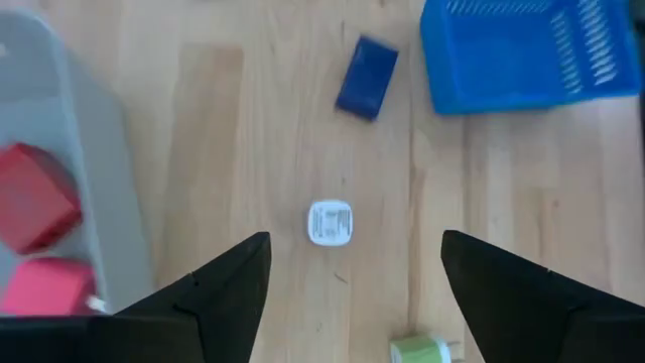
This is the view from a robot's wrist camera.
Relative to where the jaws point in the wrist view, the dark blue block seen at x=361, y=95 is 3.4 centimetres up.
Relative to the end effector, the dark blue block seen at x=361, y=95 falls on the right.
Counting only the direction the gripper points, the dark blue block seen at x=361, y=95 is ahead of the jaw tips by 16.7 centimetres.
